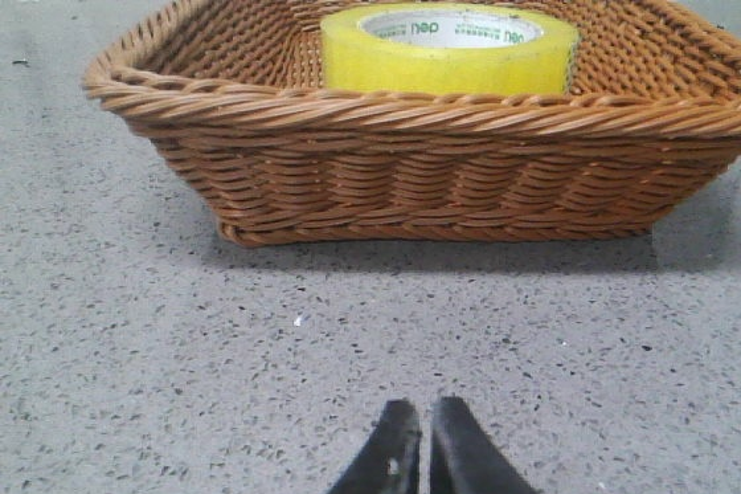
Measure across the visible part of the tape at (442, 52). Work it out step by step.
Actual span ≈ 10.1 cm
Opposite edges: (323, 48), (574, 48)
Apparent span = 574 − 323 = 251 px
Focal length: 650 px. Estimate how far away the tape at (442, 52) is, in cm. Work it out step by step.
Depth = focal length × actual span / apparent span = 650 × 10.1 / 251 = 26.2 cm
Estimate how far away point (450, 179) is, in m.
0.226
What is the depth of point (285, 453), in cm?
17.1
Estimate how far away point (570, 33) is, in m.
0.278
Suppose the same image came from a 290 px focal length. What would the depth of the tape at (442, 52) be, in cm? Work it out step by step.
Depth = focal length × actual span / apparent span = 290 × 10.1 / 251 = 11.7 cm
